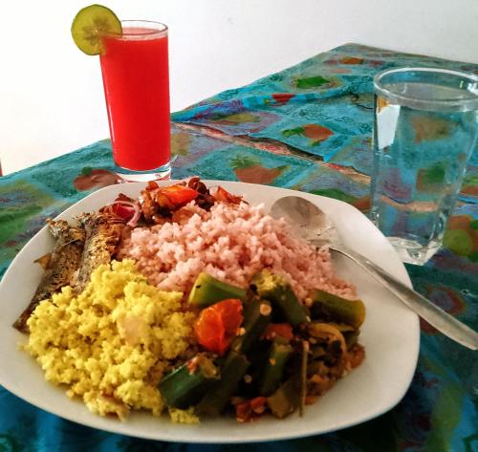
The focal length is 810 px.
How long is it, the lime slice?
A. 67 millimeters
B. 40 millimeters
B
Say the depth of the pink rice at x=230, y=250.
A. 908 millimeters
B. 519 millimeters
B
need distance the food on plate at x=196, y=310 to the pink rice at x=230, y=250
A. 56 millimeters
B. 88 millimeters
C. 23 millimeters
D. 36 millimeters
A
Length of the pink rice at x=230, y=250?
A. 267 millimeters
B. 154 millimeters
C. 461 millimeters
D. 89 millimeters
B
